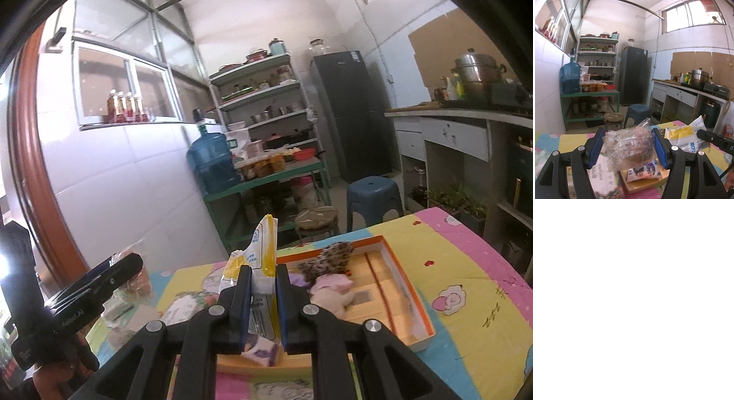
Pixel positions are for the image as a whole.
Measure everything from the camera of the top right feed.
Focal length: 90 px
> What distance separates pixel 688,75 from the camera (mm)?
Approximately 1422 millimeters
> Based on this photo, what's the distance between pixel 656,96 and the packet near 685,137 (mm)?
Approximately 1414 millimeters
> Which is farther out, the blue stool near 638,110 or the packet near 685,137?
The blue stool
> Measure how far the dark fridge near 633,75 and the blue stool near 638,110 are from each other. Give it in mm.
Approximately 1341 millimeters
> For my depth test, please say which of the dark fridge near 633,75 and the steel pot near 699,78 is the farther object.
The dark fridge
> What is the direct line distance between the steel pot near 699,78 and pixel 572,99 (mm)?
Approximately 2227 millimeters
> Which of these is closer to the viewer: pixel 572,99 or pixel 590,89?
Pixel 590,89
